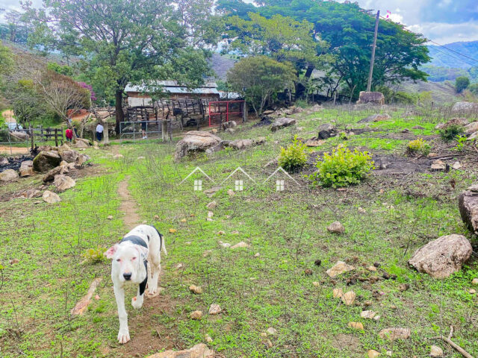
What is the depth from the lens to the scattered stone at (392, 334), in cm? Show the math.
Edges: (378, 334), (410, 334)
Physical size across the view ≈ 30.4 cm
Size in pixels = 410 - 378 = 32 px
Focal length ≈ 330 px
Distance from the camera = focal length · physical size / size in pixels = 330 · 30.4 / 32 = 313.5 cm
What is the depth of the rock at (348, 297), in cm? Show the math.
Edges: (348, 291), (348, 305)
Physical size across the view ≈ 16.3 cm
Size in pixels = 305 - 291 = 14 px
Distance from the camera = focal length · physical size / size in pixels = 330 · 16.3 / 14 = 384.2 cm
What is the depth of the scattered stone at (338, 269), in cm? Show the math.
Edges: (327, 275), (352, 265)
Physical size across the view ≈ 33.9 cm
Size in pixels = √((352 - 327)² + (275 - 265)²) = 27 px
Distance from the camera = focal length · physical size / size in pixels = 330 · 33.9 / 27 = 414.3 cm
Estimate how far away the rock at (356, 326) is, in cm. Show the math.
Edges: (347, 324), (363, 327)
Physical size across the view ≈ 16.2 cm
Size in pixels = √((363 - 347)² + (327 - 324)²) = 16 px
Distance from the camera = focal length · physical size / size in pixels = 330 · 16.2 / 16 = 334.1 cm
